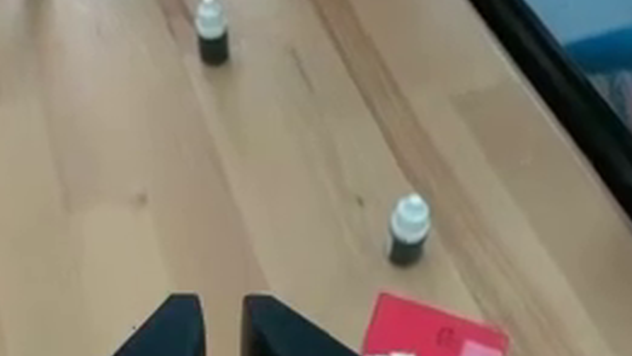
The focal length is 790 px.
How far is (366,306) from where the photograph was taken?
1.343 feet

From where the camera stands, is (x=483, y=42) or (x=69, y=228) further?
(x=483, y=42)

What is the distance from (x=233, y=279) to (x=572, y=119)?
0.708 feet

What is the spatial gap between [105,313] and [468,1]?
12.56 inches

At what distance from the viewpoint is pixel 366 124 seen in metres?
0.48

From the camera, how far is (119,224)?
0.43m

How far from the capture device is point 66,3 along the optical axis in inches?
21.08

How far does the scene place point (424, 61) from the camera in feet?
1.67

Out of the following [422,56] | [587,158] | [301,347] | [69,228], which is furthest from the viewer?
[422,56]

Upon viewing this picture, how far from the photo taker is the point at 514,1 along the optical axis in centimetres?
53.7

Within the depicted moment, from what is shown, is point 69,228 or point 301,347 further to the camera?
point 69,228

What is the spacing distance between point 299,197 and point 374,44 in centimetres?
12.6

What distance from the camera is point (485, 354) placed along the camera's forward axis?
0.874 ft

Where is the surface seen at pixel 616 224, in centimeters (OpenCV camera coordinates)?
(15.0, 2.4, 44.5)

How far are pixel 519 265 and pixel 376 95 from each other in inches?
5.18

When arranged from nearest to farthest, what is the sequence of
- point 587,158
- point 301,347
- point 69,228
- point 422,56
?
point 301,347 < point 69,228 < point 587,158 < point 422,56

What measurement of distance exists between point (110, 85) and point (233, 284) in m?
0.17

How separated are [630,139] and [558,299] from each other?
0.11 metres

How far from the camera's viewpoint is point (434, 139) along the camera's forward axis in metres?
0.47

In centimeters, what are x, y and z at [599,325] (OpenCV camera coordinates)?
(13.1, 7.1, 41.0)

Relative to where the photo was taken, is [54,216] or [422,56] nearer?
[54,216]

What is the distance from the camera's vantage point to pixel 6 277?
407 millimetres

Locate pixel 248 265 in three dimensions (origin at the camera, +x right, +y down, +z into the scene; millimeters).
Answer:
(-37, 46, 420)
